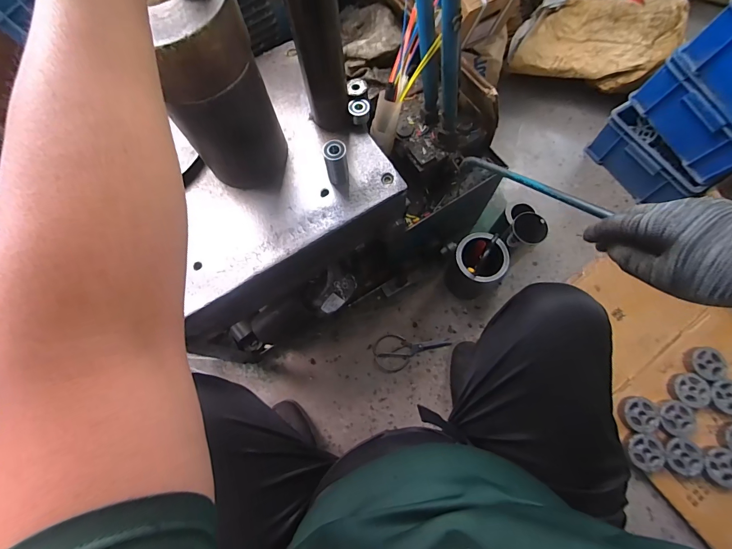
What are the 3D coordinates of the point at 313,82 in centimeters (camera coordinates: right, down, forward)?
(-7.6, -27.9, 51.6)

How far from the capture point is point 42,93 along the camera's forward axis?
0.191 metres

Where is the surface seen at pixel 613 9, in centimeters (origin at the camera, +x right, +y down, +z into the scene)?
(73.2, -78.4, 104.9)

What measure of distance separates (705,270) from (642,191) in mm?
960

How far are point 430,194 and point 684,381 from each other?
771 mm

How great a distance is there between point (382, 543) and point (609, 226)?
0.357 meters

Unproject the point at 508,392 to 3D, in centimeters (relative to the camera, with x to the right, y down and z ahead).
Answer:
(18.9, 15.7, 47.3)

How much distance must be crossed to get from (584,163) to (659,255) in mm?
946

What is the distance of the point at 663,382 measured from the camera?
0.879 m

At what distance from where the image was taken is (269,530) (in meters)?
0.435

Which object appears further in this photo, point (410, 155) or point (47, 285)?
point (410, 155)

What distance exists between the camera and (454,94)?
59.9 centimetres

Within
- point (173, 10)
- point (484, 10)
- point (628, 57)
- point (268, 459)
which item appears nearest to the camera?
point (173, 10)

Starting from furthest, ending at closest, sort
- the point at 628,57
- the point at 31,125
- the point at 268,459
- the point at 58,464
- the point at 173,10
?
1. the point at 628,57
2. the point at 268,459
3. the point at 173,10
4. the point at 31,125
5. the point at 58,464

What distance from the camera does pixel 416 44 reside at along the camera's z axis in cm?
58.2

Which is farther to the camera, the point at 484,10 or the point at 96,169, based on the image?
the point at 484,10

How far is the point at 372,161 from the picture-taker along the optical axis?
1.930 feet

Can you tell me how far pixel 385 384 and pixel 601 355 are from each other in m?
0.546

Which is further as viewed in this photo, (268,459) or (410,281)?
(410,281)

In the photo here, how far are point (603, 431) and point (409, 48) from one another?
0.639 meters

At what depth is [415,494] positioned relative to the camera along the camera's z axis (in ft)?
1.158

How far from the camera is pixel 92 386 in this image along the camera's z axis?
17.5 centimetres

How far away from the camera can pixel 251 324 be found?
0.867 m
